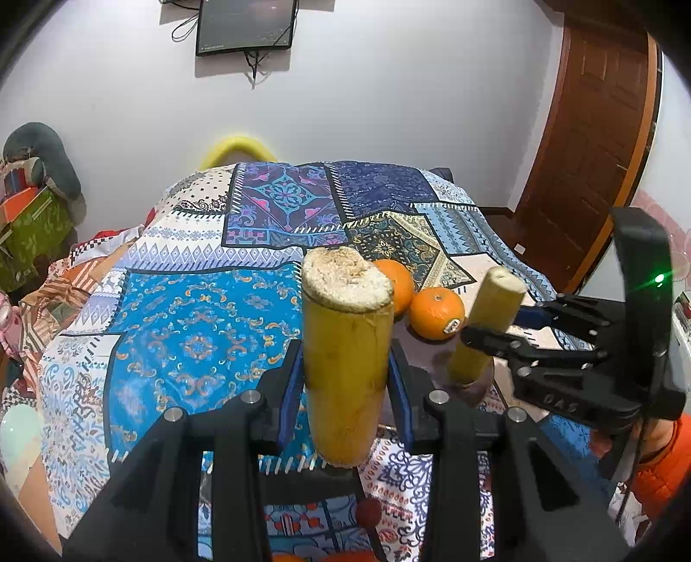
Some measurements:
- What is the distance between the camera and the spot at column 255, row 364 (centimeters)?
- 22.8 cm
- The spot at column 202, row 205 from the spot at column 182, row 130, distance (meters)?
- 0.867 m
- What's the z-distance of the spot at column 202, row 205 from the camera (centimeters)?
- 37.6 cm
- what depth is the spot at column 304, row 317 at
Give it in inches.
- 3.4 in
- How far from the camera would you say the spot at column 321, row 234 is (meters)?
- 0.425 m
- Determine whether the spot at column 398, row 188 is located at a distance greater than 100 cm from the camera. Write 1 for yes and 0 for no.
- 0
